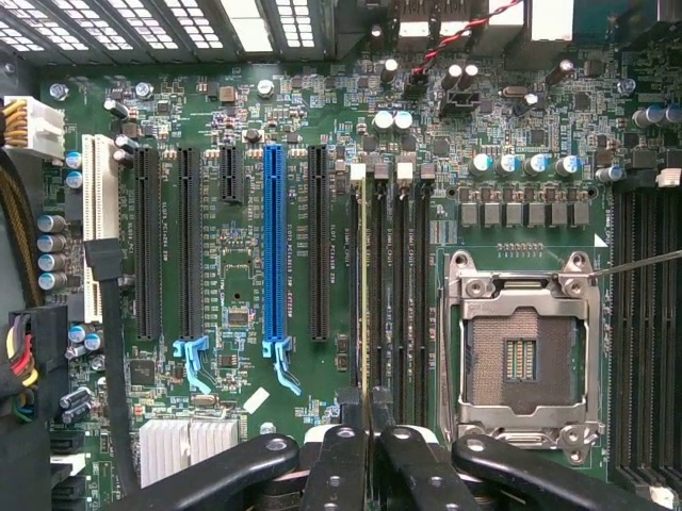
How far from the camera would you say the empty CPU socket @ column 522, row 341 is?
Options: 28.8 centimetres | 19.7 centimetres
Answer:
19.7 centimetres
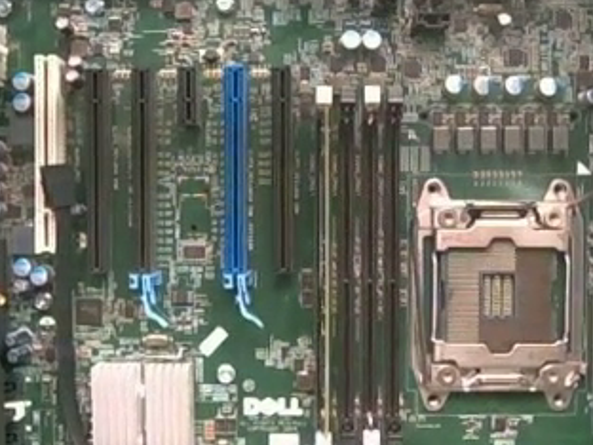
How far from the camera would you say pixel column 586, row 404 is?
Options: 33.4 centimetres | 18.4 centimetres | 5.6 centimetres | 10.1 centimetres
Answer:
33.4 centimetres
